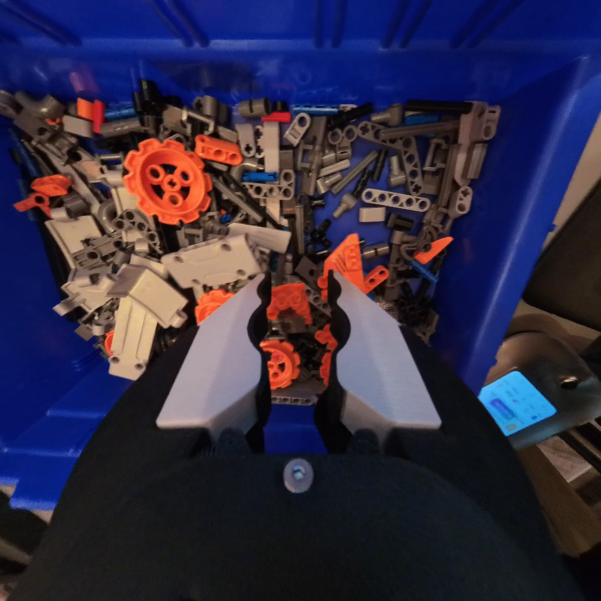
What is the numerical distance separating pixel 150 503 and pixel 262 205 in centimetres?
14.3

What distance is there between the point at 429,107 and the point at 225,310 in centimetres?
13.7

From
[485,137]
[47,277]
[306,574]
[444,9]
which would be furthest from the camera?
[47,277]

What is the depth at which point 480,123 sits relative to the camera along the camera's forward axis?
123 millimetres

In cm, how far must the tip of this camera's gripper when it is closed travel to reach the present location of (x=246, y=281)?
3.4

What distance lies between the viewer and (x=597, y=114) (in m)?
0.093

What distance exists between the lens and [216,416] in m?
0.063

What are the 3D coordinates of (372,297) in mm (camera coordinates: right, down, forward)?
(49, -2, 172)

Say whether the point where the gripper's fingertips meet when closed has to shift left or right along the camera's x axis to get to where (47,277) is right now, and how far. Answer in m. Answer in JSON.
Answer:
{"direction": "left", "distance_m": 0.168}

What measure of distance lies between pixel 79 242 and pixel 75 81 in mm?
85

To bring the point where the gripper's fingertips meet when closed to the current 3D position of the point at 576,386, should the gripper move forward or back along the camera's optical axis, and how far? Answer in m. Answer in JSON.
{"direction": "forward", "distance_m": 0.027}

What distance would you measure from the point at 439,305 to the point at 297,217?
11.1cm

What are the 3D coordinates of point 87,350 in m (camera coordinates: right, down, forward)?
(-0.167, 0.039, 0.198)

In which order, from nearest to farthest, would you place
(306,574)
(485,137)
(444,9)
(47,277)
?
(306,574), (444,9), (485,137), (47,277)

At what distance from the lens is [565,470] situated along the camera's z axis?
132.1 cm

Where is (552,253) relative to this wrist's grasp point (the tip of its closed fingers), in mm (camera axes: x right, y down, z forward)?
(156, -14, 5)

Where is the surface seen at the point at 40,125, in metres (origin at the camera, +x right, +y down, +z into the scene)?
(-0.140, -0.094, 0.136)

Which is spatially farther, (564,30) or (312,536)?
(564,30)

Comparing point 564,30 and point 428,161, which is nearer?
point 564,30

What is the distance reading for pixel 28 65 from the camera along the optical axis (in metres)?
0.105

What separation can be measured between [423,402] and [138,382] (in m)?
0.079

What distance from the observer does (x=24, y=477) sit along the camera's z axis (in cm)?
14.1

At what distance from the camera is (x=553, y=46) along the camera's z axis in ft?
0.278

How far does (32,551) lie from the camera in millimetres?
263

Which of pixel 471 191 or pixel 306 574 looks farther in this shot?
pixel 471 191

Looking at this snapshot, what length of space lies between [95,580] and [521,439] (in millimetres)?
284

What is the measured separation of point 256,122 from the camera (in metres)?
0.140
